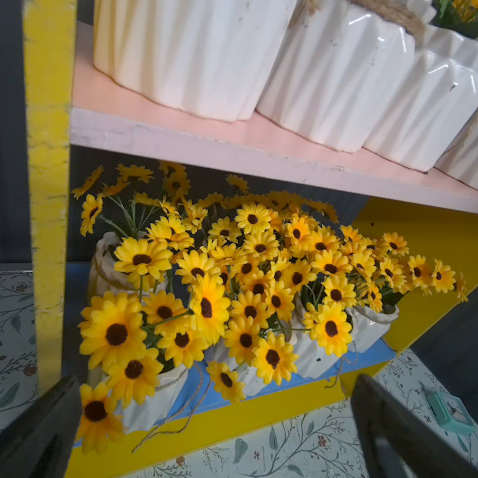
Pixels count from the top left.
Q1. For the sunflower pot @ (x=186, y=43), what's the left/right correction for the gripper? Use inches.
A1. 0.5 in left

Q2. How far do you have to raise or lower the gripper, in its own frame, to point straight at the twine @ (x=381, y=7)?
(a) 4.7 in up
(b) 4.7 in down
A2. a

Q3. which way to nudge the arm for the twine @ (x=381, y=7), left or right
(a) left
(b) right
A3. b

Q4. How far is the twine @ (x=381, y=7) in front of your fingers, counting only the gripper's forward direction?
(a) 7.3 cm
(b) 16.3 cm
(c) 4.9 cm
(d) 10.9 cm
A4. d

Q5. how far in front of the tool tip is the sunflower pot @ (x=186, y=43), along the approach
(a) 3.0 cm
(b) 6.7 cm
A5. b

